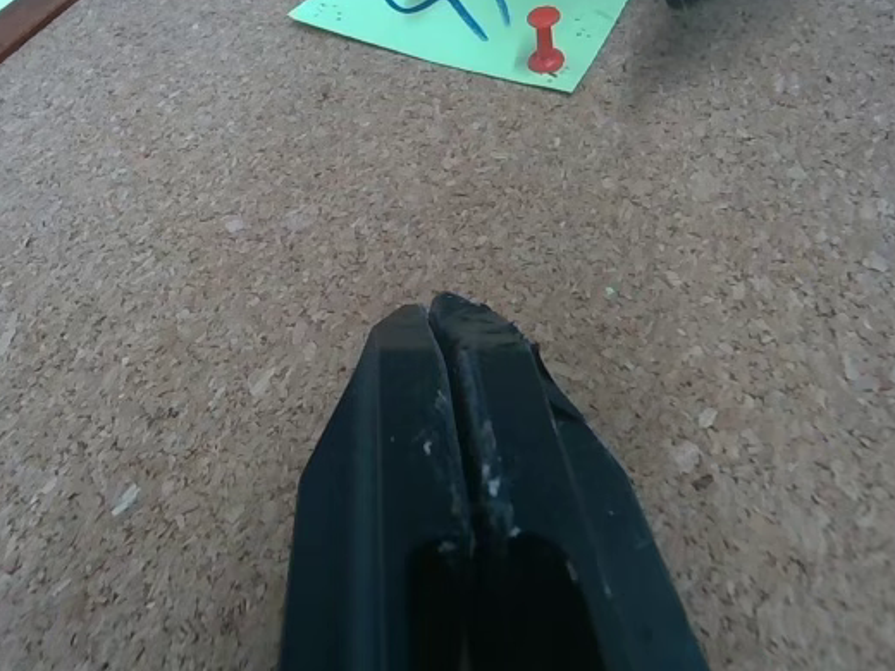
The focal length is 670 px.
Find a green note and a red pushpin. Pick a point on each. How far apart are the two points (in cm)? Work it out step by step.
Green note: pixel (486, 35), depth ≈ 15.8 cm
Red pushpin: pixel (546, 61), depth ≈ 14.7 cm
Gap across the image ≈ 1.5 cm
Depth gap = 15.8 − 14.7 = 1.1 cm
Straight-line distance = √(gap across the image² + depth gap²) = √(1.5² + 1.1²) = 1.9 cm
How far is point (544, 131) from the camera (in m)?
0.134
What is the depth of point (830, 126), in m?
0.125
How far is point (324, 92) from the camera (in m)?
0.152
